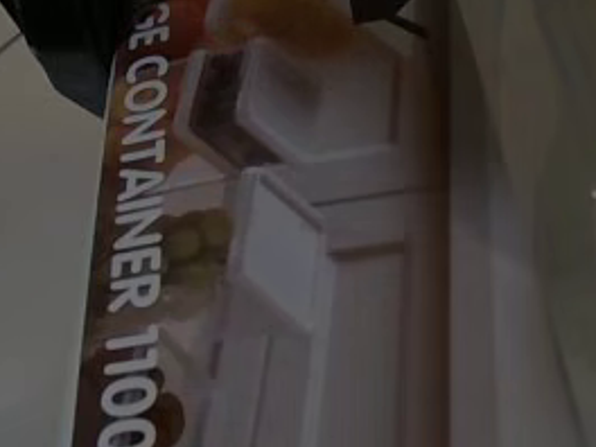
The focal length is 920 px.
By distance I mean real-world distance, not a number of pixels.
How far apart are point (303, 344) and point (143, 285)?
0.57 inches

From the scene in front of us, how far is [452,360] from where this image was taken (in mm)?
77

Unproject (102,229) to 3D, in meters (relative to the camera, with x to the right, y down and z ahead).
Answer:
(-0.017, 0.000, 0.080)

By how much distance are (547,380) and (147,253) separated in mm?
36

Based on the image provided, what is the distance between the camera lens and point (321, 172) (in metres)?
0.084

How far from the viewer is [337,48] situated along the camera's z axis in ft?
0.295

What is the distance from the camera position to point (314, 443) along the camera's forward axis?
0.073 metres

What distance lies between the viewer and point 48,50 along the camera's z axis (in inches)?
3.59

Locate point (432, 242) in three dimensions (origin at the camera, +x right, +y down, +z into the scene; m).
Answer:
(0.012, 0.002, 0.081)

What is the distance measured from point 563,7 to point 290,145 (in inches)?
1.04

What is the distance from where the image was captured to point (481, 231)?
3.27 inches

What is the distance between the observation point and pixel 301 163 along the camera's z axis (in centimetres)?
8.4

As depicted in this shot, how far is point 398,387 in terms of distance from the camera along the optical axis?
7.6cm

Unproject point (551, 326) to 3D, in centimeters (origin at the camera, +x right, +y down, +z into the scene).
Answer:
(2.2, 0.9, 8.2)

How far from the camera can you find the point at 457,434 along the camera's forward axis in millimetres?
74

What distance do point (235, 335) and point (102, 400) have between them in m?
0.012
